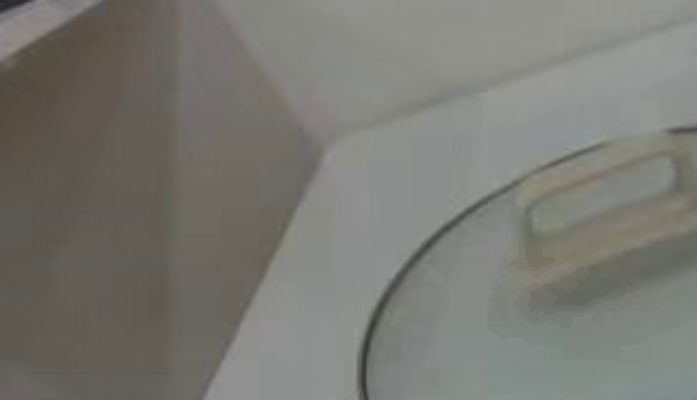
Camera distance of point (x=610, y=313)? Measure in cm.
34.9

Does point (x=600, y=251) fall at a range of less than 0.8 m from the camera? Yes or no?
yes

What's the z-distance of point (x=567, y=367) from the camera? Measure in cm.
33.5

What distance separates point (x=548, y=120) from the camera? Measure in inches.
22.3

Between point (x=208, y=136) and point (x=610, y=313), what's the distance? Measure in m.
0.495

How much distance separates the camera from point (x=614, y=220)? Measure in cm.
35.0

